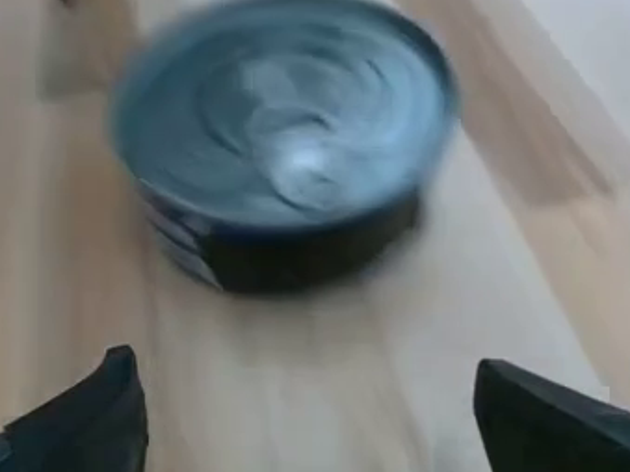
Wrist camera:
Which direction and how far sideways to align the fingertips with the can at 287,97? left: 0.4 centimeters
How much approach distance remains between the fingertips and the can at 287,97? 5.9 centimeters
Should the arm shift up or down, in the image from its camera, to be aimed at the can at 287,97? up
